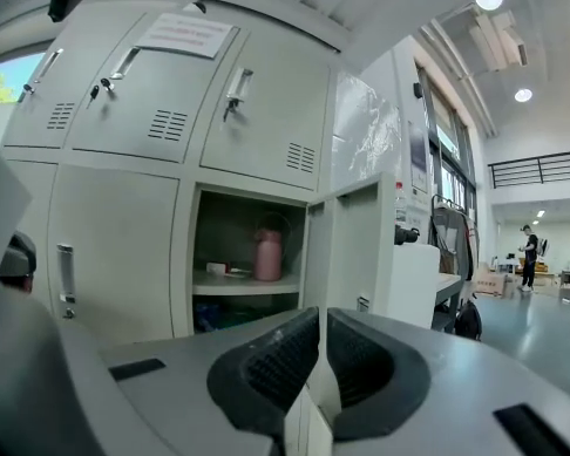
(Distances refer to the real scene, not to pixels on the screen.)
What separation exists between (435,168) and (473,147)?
118.65 inches

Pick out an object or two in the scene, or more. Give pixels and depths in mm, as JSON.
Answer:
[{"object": "pink bottle", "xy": [270, 253], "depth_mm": 505}]

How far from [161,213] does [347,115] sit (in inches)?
23.79

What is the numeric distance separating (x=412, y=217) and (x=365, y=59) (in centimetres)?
137.4

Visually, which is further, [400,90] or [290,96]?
[400,90]

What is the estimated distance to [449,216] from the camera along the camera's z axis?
4.383 feet

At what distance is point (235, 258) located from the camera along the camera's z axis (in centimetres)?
66.4

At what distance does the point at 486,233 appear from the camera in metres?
2.592

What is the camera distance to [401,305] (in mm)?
485

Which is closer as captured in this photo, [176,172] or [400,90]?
[176,172]

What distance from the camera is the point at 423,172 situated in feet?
4.356

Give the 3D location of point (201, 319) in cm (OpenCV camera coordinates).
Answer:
(-28.8, 30.2, 55.2)

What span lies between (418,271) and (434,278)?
16.8cm

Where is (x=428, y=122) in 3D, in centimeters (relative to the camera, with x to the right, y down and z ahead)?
(213.6, -164.3, 186.7)

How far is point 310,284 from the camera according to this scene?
0.389m

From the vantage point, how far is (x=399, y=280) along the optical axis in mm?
474

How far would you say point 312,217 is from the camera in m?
0.404

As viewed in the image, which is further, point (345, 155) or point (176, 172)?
point (345, 155)
